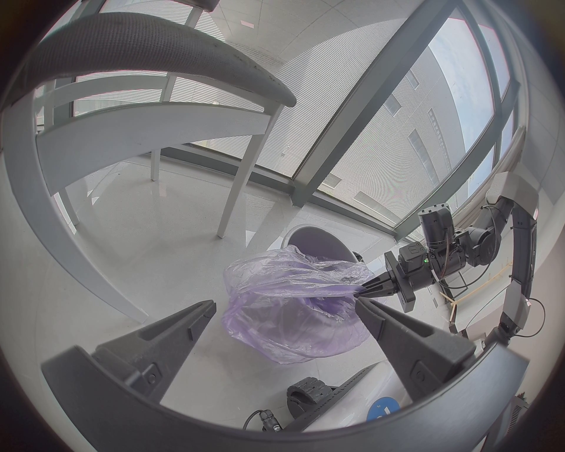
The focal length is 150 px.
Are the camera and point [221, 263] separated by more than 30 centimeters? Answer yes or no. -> Yes
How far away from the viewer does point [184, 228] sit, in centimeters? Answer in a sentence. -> The camera sees point [184, 228] at a depth of 42.5 centimeters.
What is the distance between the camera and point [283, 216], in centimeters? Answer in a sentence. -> Along the camera's viewing axis, point [283, 216] is 71.9 centimeters out.
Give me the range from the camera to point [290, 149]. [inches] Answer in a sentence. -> Relative to the camera, point [290, 149] sits at a depth of 28.9 inches.
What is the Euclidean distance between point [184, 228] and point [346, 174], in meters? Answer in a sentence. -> The segment joining point [184, 228] and point [346, 174] has a length of 0.930 meters.
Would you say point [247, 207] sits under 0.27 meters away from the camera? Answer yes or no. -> No
